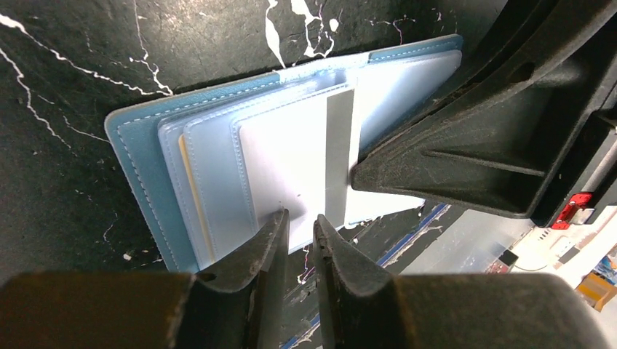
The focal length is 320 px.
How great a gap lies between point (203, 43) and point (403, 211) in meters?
0.205

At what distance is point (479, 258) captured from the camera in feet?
1.779

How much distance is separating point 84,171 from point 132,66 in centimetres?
3.6

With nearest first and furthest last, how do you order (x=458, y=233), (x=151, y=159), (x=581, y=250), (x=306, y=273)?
(x=151, y=159), (x=306, y=273), (x=458, y=233), (x=581, y=250)

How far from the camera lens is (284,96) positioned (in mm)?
116

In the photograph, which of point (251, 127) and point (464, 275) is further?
point (251, 127)

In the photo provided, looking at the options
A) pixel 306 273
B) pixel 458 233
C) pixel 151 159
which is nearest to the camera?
pixel 151 159

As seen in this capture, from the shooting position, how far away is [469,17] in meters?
0.166

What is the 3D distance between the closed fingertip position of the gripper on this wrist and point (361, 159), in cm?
4.1

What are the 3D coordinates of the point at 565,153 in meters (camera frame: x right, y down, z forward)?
(0.105, -0.010, 0.123)

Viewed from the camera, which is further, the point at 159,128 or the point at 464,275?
the point at 159,128

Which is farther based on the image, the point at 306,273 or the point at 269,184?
the point at 306,273

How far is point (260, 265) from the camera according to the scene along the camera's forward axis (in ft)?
0.273

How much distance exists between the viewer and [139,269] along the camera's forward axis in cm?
12.8

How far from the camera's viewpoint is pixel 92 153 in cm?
9.5

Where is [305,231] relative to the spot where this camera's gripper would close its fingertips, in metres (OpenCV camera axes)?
(0.004, 0.010, 0.014)

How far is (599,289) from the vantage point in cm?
197.6

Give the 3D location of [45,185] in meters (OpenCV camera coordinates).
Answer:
(-0.076, 0.002, 0.092)

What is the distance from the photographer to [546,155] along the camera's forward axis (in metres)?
0.129

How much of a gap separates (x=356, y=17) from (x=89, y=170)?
0.363 ft

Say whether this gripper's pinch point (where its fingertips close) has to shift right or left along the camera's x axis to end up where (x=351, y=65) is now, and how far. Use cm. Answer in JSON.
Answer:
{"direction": "right", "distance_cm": 2.2}

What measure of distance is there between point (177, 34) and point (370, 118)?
87 millimetres

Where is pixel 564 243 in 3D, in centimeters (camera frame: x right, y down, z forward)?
(54.5, 13.6, 64.5)

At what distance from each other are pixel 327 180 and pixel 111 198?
3.49 inches

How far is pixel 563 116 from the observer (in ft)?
0.396

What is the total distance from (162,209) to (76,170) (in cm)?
3.1

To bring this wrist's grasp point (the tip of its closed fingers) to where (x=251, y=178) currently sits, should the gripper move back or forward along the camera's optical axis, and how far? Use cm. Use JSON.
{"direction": "back", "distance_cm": 2.3}
